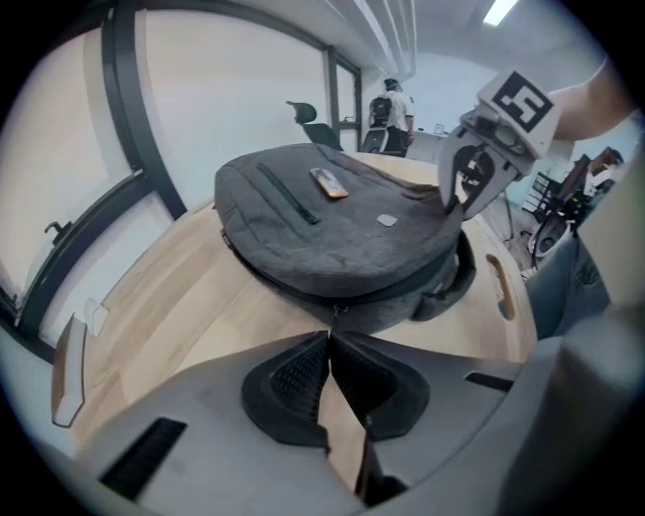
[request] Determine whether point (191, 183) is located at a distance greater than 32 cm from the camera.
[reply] Yes.
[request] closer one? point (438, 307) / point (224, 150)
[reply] Point (438, 307) is closer.
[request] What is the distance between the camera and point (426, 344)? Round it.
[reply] Looks like 11 cm.
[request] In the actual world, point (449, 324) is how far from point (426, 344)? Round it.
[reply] I'd say 4 cm.
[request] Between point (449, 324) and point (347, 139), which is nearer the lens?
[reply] I'd say point (449, 324).
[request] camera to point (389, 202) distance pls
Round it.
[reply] Looks like 22 cm.
